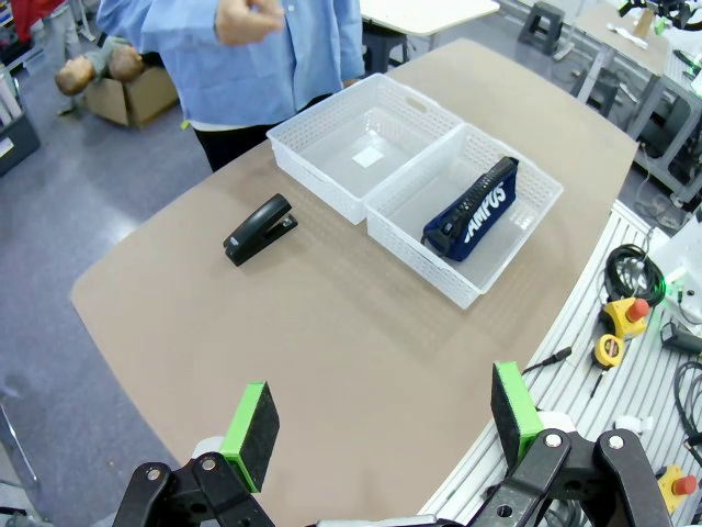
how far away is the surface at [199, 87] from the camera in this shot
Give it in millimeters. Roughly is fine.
670

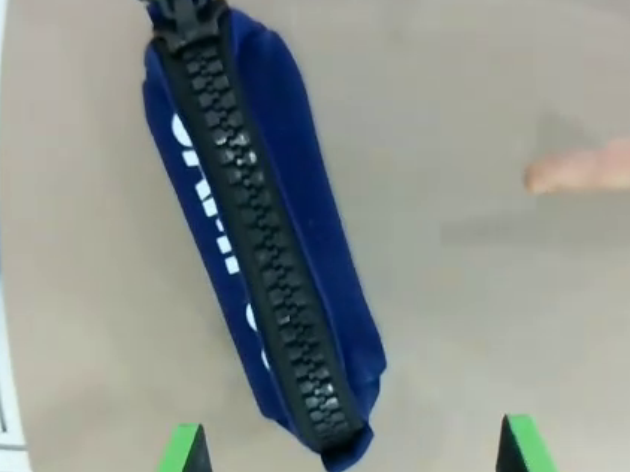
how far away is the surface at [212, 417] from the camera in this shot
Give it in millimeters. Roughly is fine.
298

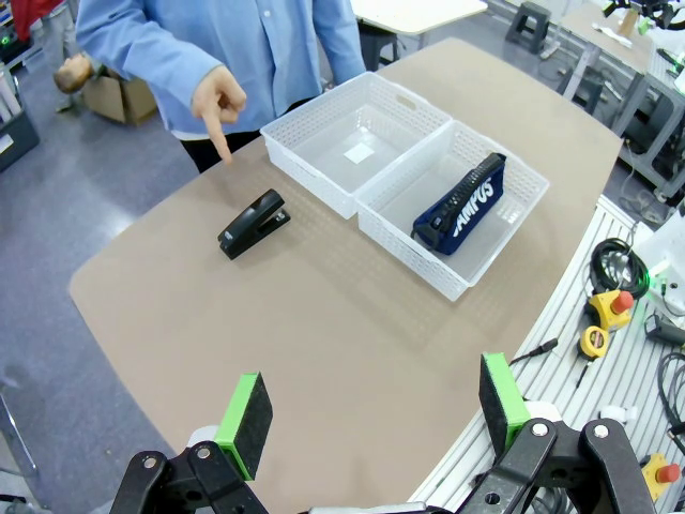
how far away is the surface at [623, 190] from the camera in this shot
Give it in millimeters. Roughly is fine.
2022

